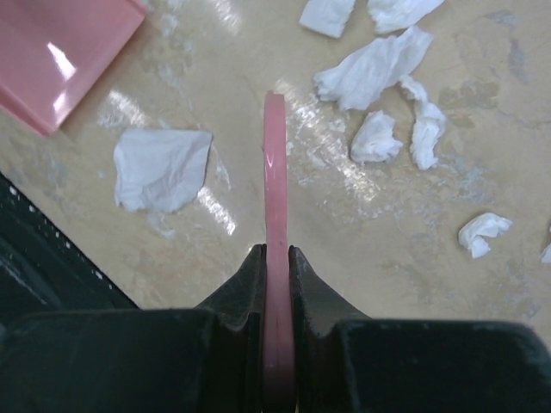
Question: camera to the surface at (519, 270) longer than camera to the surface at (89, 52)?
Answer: Yes

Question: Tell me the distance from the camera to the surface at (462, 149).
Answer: 13.0 inches

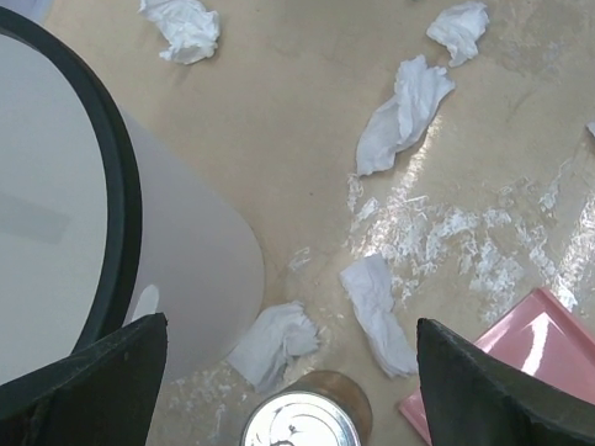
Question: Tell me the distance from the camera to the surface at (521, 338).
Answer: 14.1 inches

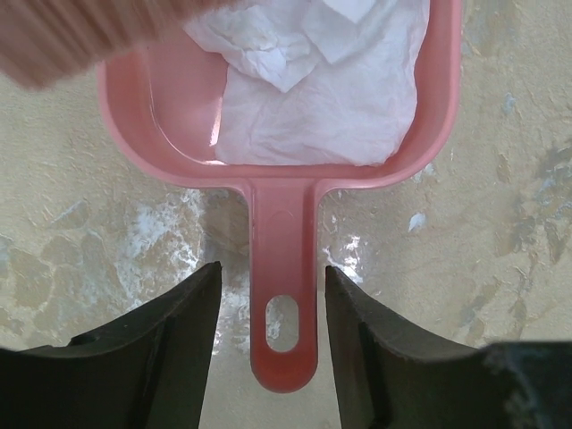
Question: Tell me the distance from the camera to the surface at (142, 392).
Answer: 2.7 inches

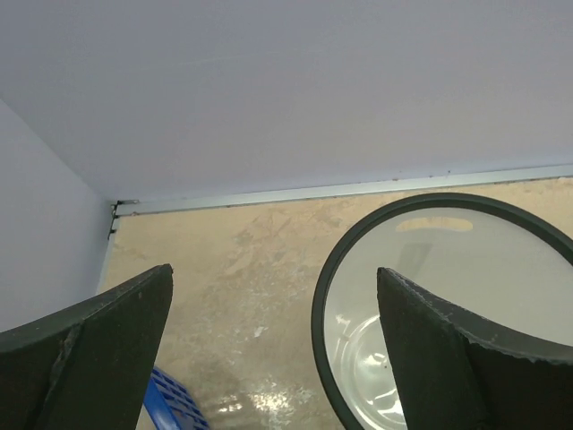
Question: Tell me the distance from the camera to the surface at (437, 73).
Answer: 16.4 inches

